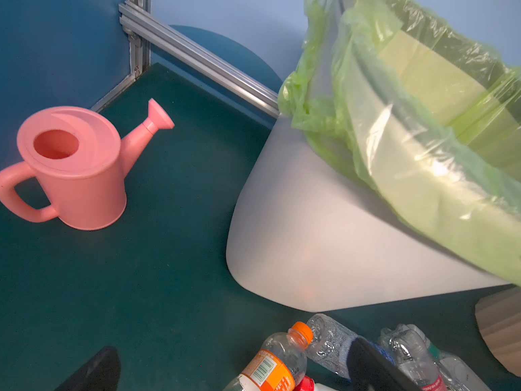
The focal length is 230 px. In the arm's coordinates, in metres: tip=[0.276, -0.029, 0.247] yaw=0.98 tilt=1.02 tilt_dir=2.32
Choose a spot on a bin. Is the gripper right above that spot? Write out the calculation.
Bin: pixel (314, 245)
Going straight down, the gripper lands at: (162, 359)
Error right in the image ≈ 0.097 m
Error up in the image ≈ 0.078 m
Image right, in the arm's axes = (cos(yaw), sin(yaw)) = (cos(0.98), sin(0.98)) = (0.557, 0.830)
Image up, in the arm's axes = (-sin(yaw), cos(yaw)) = (-0.830, 0.557)
Move = error right × image right + error up × image up = 0.097 × (0.557, 0.830) + 0.078 × (-0.830, 0.557) = (-0.011, 0.124) m
Goal = tip + move = (0.276, -0.029) + (-0.011, 0.124) = (0.265, 0.095) m
Distance to move = √((-0.011)² + 0.124²) = 0.124 m
Lined up (within 0.02 m)? 0.124 ≥ 0.02, so no
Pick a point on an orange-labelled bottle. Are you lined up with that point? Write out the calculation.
Orange-labelled bottle: pixel (271, 371)
Going straight down, the gripper lands at: (162, 359)
Error right in the image ≈ 0.122 m
Error up in the image ≈ -0.013 m
Image right, in the arm's axes = (cos(yaw), sin(yaw)) = (cos(0.98), sin(0.98)) = (0.557, 0.830)
Image up, in the arm's axes = (-sin(yaw), cos(yaw)) = (-0.830, 0.557)
Move = error right × image right + error up × image up = 0.122 × (0.557, 0.830) + (-0.013) × (-0.830, 0.557) = (0.079, 0.094) m
Goal = tip + move = (0.276, -0.029) + (0.079, 0.094) = (0.355, 0.065) m
Distance to move = √(0.079² + 0.094²) = 0.123 m
Lined up (within 0.02 m)? 0.123 ≥ 0.02, so no
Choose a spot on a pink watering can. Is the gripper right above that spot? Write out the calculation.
Pink watering can: pixel (75, 168)
Going straight down, the gripper lands at: (162, 359)
Error right in the image ≈ -0.121 m
Error up in the image ≈ 0.161 m
Image right, in the arm's axes = (cos(yaw), sin(yaw)) = (cos(0.98), sin(0.98)) = (0.557, 0.830)
Image up, in the arm's axes = (-sin(yaw), cos(yaw)) = (-0.830, 0.557)
Move = error right × image right + error up × image up = -0.121 × (0.557, 0.830) + 0.161 × (-0.830, 0.557) = (-0.201, -0.011) m
Goal = tip + move = (0.276, -0.029) + (-0.201, -0.011) = (0.075, -0.040) m
Distance to move = √((-0.201)² + (-0.011)²) = 0.201 m
Lined up (within 0.02 m)? 0.201 ≥ 0.02, so no
